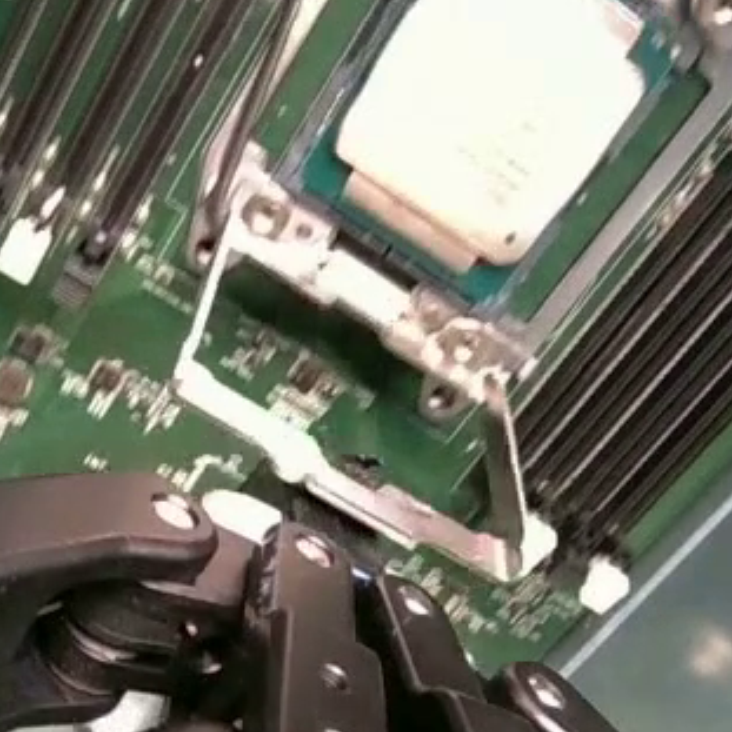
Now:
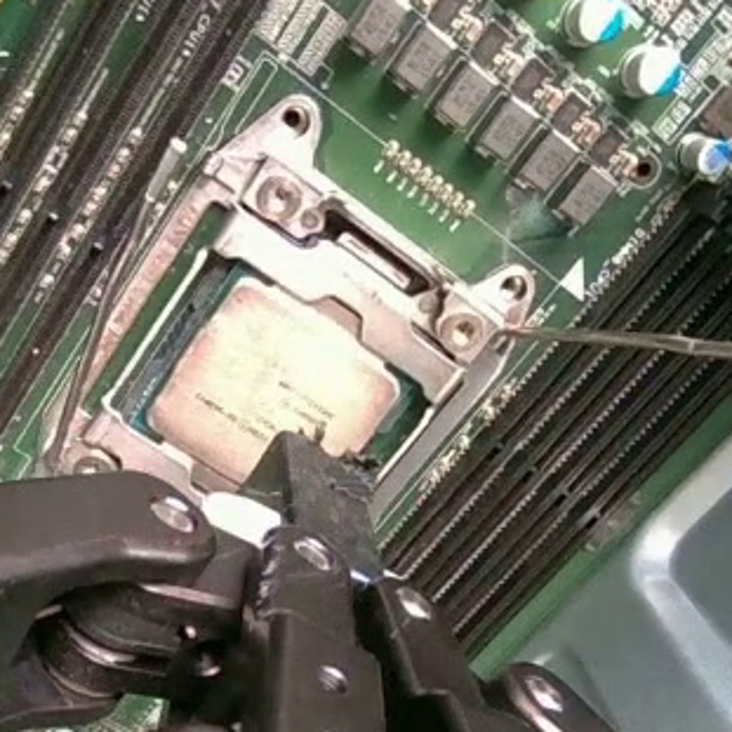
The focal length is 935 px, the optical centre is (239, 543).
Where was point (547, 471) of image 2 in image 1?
out of view
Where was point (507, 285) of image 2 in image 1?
out of view
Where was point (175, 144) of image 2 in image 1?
out of view
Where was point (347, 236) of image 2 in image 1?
out of view
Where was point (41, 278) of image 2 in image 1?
out of view
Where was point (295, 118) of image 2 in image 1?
out of view
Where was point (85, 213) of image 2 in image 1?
out of view
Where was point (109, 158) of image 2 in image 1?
out of view
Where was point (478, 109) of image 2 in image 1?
out of view
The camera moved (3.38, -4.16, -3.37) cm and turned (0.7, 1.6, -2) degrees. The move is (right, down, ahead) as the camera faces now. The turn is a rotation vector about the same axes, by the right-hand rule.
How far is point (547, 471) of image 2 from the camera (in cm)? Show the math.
In image 1: out of view, so can't triangulate
Depth by eye ≈ 21.1 cm
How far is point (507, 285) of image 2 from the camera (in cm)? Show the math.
In image 1: out of view, so can't triangulate
Depth by eye ≈ 19.4 cm
